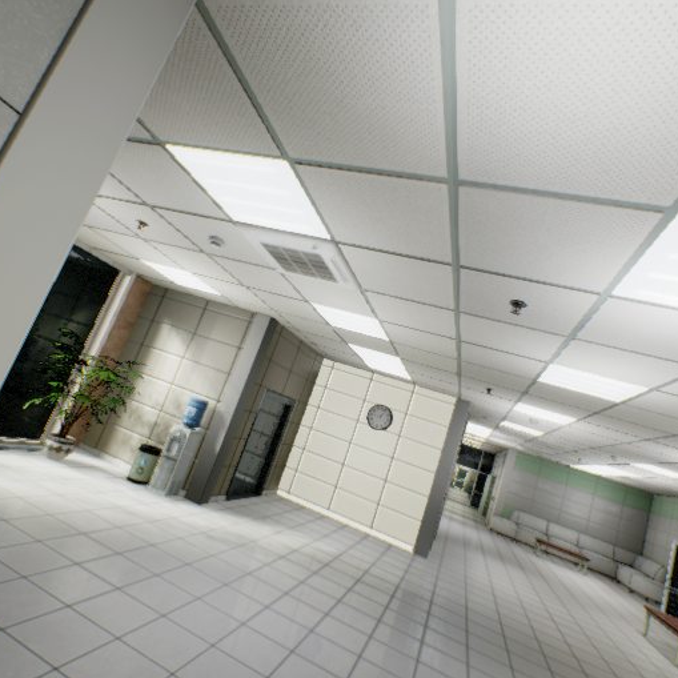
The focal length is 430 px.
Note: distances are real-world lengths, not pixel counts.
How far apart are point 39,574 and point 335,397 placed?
6.95 metres

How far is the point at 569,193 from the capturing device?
2.02m

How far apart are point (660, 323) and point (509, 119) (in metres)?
2.10

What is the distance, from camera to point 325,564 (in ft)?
20.1

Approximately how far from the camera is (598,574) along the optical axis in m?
14.8

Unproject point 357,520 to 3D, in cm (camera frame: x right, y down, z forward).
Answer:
(41, 387, 911)

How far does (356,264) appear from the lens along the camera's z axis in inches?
150

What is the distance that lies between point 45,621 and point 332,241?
11.2 ft

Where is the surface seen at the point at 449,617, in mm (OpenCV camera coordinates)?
(1488, 3732, 5705)

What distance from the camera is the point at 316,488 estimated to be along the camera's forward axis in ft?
31.3

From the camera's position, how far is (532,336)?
4.04 meters

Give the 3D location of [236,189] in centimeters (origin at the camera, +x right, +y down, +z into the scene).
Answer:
(-76, -112, 320)

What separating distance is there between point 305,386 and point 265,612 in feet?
19.1

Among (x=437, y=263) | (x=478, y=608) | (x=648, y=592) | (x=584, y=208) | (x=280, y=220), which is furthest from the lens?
(x=648, y=592)

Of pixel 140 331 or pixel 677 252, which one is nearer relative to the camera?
pixel 677 252

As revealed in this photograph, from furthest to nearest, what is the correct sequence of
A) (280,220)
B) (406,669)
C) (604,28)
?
(406,669)
(280,220)
(604,28)

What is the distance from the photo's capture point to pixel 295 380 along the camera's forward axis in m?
9.13

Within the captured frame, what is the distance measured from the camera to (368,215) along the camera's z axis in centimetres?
288

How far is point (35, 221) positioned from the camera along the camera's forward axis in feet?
4.38

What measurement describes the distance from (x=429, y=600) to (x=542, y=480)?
12556mm

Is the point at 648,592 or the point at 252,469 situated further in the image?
the point at 648,592

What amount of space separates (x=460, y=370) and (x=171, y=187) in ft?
15.8

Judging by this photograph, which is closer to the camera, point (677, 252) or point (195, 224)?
point (677, 252)
